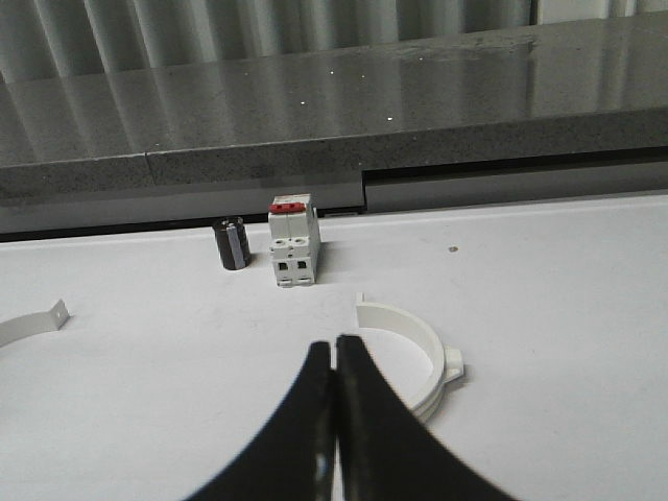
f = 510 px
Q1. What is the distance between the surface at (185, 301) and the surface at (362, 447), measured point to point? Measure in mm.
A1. 417 mm

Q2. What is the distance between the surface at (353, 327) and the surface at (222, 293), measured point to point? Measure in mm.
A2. 134 mm

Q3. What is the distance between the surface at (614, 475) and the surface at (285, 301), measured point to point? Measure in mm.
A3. 269 mm

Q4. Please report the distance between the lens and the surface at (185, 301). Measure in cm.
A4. 46.9 cm

